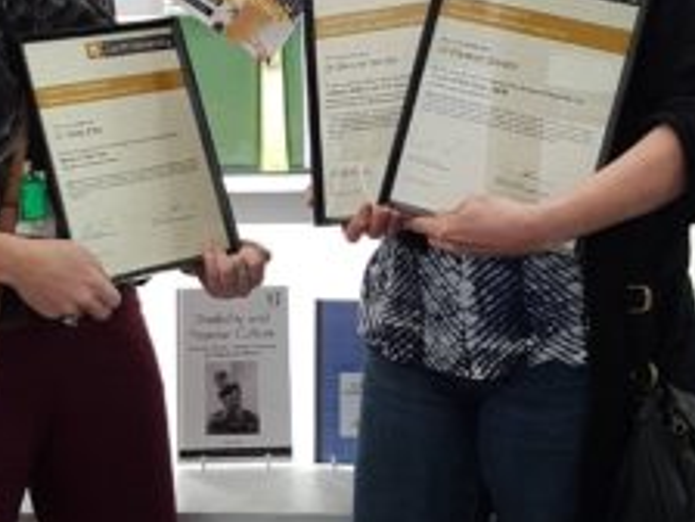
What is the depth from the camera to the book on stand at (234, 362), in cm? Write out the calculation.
Opposite edges: (258, 288), (257, 458)
True span across the line of sight ≈ 24.3 cm
Span in pixels = √((258 - 257)² + (458 - 288)²) = 170 px
Focal length ≈ 1440 px
Depth = focal length × true span / span in pixels = 1440 × 24.3 / 170 = 205.8 cm
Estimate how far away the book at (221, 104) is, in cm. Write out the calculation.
Opposite edges: (197, 18), (241, 175)
True span across the line of sight ≈ 23.2 cm
Span in pixels = √((241 - 197)² + (175 - 18)²) = 163 px
Depth = focal length × true span / span in pixels = 1440 × 23.2 / 163 = 205.0 cm
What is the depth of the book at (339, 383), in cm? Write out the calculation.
Opposite edges: (340, 300), (337, 464)
True span across the line of sight ≈ 23.4 cm
Span in pixels = √((340 - 337)² + (464 - 300)²) = 164 px
Depth = focal length × true span / span in pixels = 1440 × 23.4 / 164 = 205.5 cm
